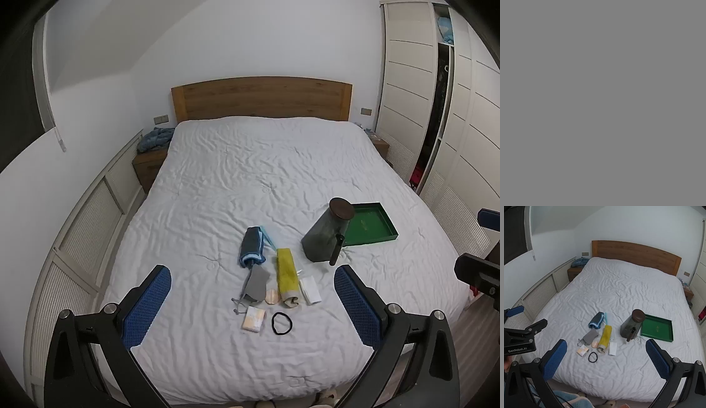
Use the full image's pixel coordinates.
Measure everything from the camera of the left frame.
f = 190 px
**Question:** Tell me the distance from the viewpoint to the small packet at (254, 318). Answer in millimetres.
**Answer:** Roughly 505 millimetres.

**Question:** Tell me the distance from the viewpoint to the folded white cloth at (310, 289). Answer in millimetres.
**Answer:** Roughly 578 millimetres.

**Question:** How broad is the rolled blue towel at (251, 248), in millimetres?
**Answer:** Roughly 78 millimetres.

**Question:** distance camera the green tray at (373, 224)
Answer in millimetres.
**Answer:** Roughly 773 millimetres.

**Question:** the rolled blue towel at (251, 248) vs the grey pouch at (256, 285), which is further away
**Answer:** The rolled blue towel.

